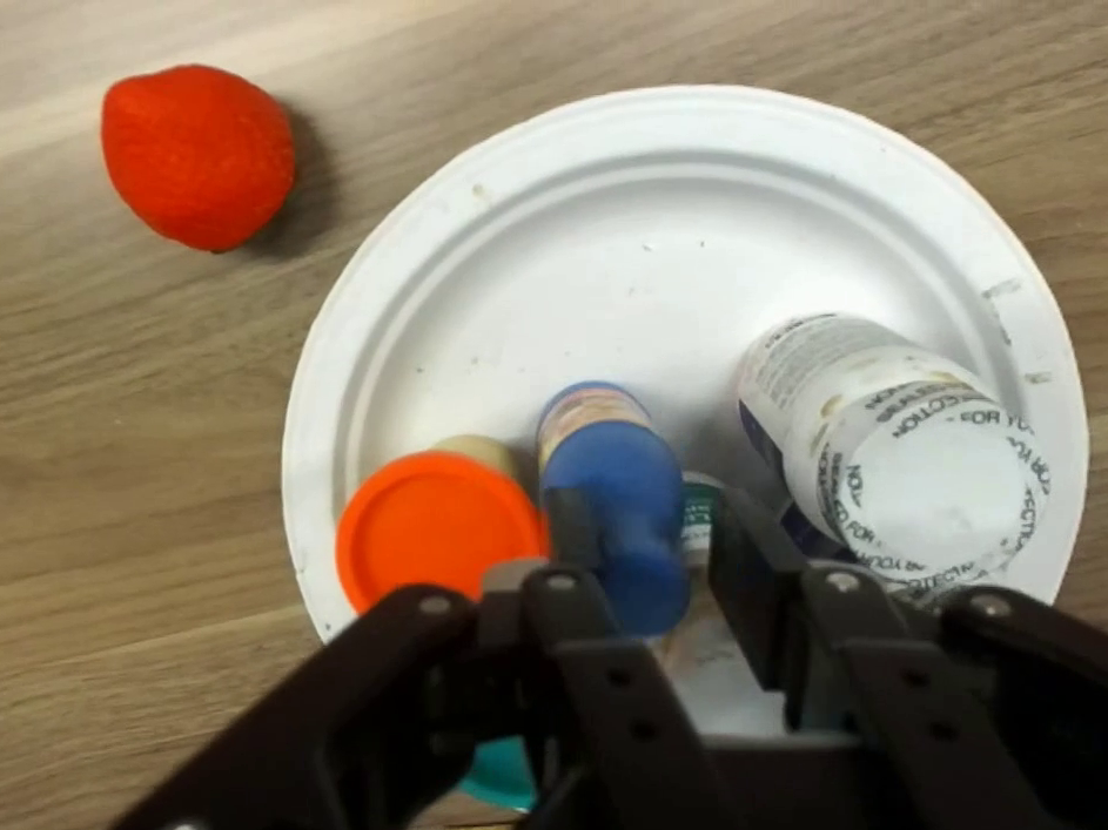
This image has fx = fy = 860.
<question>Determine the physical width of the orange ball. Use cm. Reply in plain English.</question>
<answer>The true width of the orange ball is 4.4 centimeters.</answer>
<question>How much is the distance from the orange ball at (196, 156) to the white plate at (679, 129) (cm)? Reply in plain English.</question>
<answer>The actual distance between the orange ball and the white plate is close to 11.5 centimeters.</answer>
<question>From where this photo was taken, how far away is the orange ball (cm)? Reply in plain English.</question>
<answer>The range from the camera to the orange ball is 19.8 centimeters.</answer>
